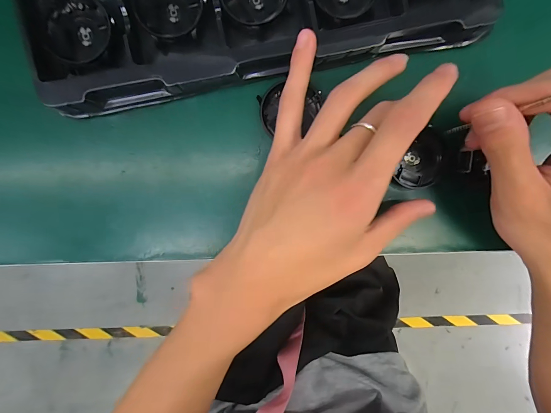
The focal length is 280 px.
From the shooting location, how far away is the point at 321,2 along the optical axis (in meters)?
0.183

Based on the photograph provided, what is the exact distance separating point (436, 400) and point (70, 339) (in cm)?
141.3

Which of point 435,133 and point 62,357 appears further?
point 62,357

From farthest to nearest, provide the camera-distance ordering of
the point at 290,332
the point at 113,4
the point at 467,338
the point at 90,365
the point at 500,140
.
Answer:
the point at 90,365 → the point at 467,338 → the point at 290,332 → the point at 113,4 → the point at 500,140

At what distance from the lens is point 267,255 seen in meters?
0.164

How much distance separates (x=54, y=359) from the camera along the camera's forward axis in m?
1.108

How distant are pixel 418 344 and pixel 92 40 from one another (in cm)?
125.7

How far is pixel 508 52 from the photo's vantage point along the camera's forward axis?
0.195m

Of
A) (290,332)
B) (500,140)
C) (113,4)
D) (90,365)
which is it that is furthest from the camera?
(90,365)

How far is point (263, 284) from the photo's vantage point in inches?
6.55

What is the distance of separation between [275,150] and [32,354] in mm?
1378

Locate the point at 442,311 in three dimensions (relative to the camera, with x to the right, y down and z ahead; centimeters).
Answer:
(62.6, 39.0, 101.5)

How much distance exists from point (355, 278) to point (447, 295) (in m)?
0.876

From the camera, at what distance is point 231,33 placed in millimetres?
192

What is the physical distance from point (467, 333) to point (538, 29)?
45.45 inches

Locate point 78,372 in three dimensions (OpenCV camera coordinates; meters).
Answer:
(-0.814, 0.689, 1.194)

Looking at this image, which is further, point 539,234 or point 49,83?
point 49,83

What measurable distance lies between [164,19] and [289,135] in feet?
0.390

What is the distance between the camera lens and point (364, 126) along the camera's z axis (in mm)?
151

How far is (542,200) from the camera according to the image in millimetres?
145

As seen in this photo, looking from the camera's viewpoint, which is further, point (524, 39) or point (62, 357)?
point (62, 357)

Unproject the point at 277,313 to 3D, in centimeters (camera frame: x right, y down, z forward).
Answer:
(0.2, 6.7, 17.3)

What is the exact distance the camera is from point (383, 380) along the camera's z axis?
1.205 ft
